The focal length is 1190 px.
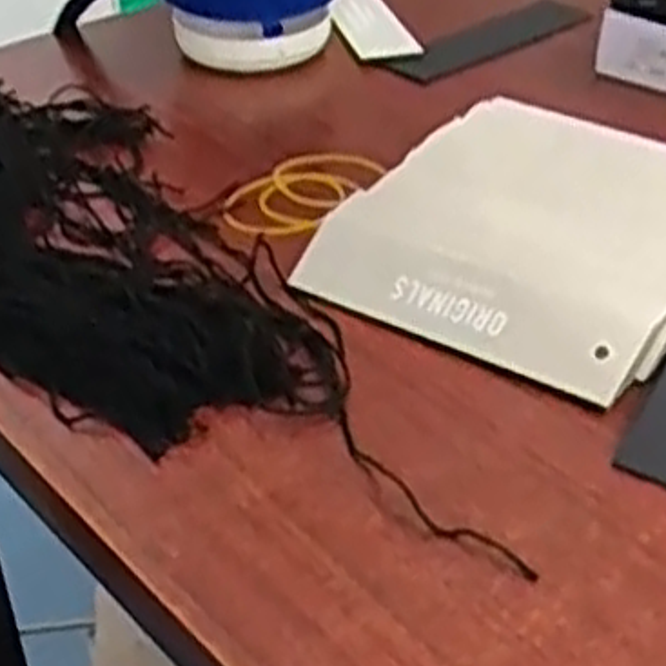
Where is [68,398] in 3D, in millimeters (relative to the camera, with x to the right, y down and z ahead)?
(-86, 21, 383)

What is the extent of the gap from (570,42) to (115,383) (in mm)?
363

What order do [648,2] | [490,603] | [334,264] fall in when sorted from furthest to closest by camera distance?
1. [648,2]
2. [334,264]
3. [490,603]

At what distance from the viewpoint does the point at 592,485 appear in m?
0.354

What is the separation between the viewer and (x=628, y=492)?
1.158 feet

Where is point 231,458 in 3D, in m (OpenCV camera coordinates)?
(-0.031, 0.038, 0.361)

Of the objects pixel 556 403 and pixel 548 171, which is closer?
pixel 556 403

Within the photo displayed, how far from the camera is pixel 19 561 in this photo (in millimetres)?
1157

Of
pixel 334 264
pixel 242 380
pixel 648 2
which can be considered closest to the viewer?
pixel 242 380

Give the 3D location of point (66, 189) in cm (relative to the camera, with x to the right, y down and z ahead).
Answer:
(-11.2, -6.0, 50.2)

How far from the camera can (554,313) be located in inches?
15.78

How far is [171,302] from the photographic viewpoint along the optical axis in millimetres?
415

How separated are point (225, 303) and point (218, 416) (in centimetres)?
5.5

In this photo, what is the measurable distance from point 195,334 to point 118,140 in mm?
171

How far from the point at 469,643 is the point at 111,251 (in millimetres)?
226

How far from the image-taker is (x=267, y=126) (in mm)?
601

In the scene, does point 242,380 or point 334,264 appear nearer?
point 242,380

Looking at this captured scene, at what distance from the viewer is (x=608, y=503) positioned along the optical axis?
1.142 ft

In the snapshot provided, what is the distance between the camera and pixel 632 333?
392 millimetres

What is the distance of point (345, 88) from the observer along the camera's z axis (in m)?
0.617

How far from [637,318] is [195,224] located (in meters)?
0.176

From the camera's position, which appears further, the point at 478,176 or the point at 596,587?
the point at 478,176

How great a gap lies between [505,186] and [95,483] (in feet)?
0.688
